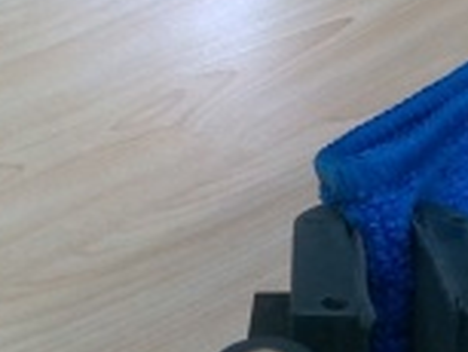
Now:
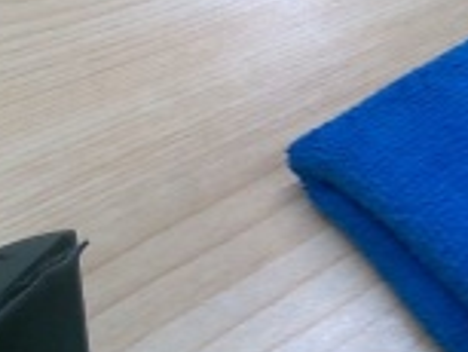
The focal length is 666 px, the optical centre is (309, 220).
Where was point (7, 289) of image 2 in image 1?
on the gripper
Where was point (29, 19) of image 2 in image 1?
[23, 320]
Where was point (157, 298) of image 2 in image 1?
out of view
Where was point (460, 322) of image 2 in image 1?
out of view
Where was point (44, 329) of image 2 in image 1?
on the gripper
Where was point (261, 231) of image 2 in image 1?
out of view
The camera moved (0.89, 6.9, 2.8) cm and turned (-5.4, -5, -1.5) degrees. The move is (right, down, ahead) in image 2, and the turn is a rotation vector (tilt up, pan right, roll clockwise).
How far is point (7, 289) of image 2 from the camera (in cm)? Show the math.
Same point in image 1: it moves with the camera, so can't triangulate
Depth ≈ 7.6 cm
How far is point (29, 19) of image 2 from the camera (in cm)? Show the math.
Same point in image 1: (23, 320)
Lens distortion: small
With the camera's turn undone = (23, 320) rotated by (5.4, 5, 1.5) degrees = (90, 248)
Disparity in y = 248 − 19 = 229 px
Pixels from centre = 248 − 220 = 28 px
Depth = (focal length × move down − pixels from centre × move ahead) ÷ disparity = (666 × 6.9 − 28 × 2.8) ÷ 229 = (4595.4 − 78.4) ÷ 229 = 4517 ÷ 229 = 19.7 cm
